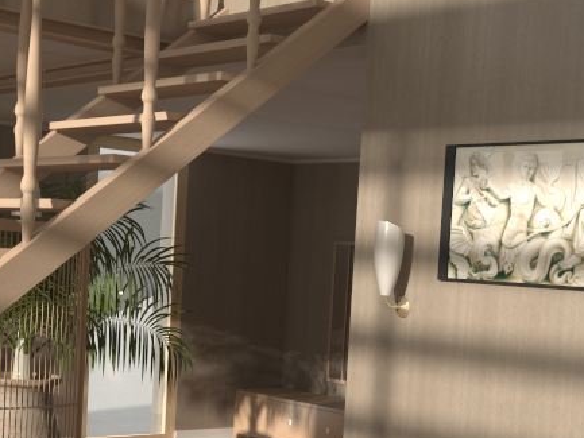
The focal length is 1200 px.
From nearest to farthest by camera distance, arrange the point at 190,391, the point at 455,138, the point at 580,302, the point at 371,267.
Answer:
1. the point at 580,302
2. the point at 455,138
3. the point at 371,267
4. the point at 190,391

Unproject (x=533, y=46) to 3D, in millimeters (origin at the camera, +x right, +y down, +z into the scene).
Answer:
(817, -582, 4073)

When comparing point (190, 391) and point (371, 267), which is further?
point (190, 391)

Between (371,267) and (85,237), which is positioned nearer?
(85,237)

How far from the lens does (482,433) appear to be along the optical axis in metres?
4.11

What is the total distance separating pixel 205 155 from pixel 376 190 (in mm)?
5269

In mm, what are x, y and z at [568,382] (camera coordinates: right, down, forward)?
(905, 532, 3841)

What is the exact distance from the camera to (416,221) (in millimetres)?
4449

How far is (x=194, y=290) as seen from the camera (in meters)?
9.72

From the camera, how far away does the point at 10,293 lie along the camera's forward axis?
12.5 ft

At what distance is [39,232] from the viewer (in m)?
3.89

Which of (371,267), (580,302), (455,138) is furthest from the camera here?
(371,267)

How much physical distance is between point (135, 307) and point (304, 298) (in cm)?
300

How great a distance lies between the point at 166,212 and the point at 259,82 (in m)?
5.25

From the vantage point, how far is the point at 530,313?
13.1 ft

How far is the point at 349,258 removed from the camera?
9694mm

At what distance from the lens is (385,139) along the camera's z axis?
461 centimetres

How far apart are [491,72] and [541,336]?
95 cm

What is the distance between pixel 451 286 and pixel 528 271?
372 mm

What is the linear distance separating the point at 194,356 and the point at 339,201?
5.67ft

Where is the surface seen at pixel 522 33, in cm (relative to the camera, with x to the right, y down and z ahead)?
(79, -63, 412)

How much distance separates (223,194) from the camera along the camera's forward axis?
9889 mm
